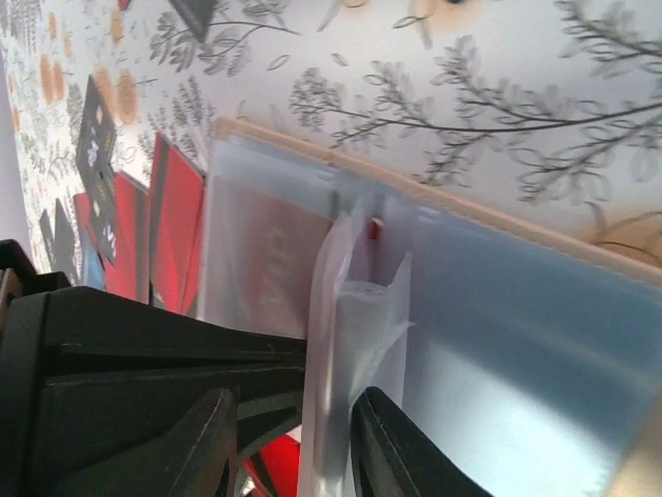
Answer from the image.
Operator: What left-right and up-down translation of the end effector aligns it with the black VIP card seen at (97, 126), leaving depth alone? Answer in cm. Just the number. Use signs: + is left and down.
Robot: [13.7, -2.1]
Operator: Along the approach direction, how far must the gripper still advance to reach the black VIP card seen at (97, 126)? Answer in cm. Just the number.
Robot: 22.7
